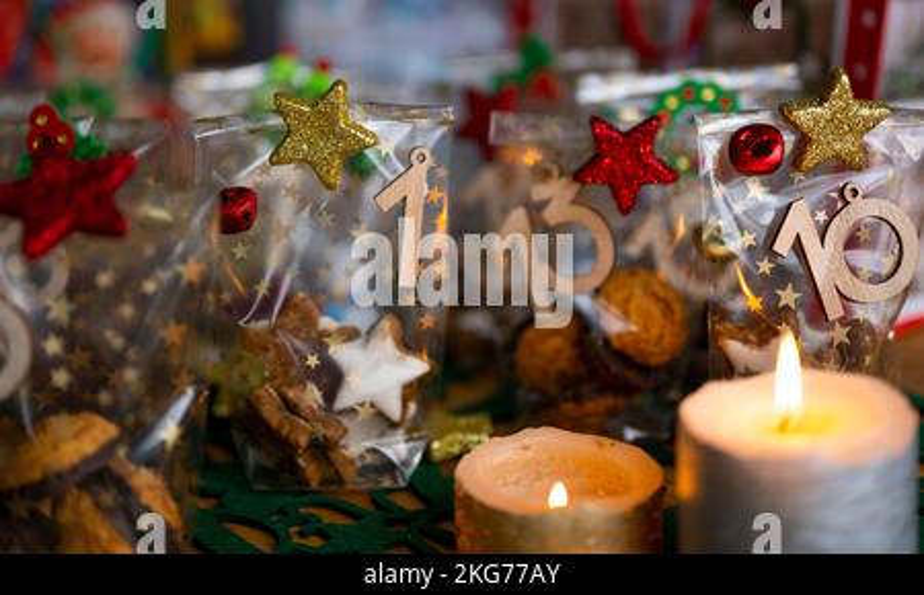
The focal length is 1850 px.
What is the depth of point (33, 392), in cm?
65.9
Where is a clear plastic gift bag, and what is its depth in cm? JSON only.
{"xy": [315, 302], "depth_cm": 76.0}
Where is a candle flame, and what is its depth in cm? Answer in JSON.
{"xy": [787, 382], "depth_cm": 63.9}
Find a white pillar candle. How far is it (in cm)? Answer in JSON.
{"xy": [557, 495], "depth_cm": 64.8}
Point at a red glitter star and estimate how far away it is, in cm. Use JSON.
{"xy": [625, 161], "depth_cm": 77.6}
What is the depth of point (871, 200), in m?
0.74
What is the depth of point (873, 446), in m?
0.61
